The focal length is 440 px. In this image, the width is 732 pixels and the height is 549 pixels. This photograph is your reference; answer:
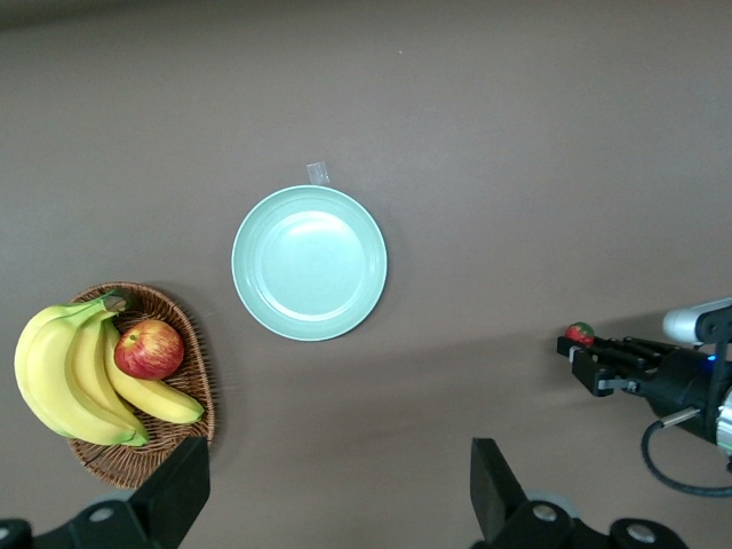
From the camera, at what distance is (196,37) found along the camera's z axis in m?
0.577

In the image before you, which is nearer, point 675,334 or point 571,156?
point 675,334

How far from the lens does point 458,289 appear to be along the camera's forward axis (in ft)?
1.907

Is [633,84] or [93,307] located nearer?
[93,307]

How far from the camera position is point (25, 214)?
1.972 feet

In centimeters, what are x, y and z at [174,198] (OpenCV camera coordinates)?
(-26.1, -10.9, 59.1)

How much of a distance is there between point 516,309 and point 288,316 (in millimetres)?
298

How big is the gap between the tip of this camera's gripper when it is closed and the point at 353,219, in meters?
0.429

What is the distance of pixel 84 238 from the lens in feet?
1.967

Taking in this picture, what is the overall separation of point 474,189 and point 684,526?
20.87 inches

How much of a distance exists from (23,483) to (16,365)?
0.249 meters

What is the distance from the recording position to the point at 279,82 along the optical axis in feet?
1.888

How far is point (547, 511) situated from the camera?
0.339ft

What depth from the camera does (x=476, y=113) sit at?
0.567 m

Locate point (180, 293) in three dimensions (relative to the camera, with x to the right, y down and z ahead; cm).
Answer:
(-25.7, 1.9, 59.8)

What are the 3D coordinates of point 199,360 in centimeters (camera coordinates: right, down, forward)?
(-21.9, 10.5, 57.0)

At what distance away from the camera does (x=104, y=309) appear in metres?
0.518

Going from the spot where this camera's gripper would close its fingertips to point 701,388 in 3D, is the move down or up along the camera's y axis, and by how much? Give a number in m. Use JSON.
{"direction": "down", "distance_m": 0.030}

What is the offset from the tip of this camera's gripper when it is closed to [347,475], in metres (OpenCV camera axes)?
(-0.020, 0.205, 0.439)

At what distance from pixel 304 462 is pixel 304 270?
264 millimetres

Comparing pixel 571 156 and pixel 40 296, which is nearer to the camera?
pixel 571 156

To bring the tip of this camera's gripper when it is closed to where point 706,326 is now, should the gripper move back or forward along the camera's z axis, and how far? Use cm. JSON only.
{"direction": "forward", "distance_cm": 21.3}

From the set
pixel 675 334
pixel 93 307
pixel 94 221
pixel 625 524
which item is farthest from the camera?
pixel 94 221

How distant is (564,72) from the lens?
0.558 m

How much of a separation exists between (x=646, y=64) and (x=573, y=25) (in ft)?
0.342

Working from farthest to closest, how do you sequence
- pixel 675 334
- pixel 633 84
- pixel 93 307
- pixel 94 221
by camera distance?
1. pixel 94 221
2. pixel 633 84
3. pixel 93 307
4. pixel 675 334

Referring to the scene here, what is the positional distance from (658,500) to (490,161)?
0.503 metres
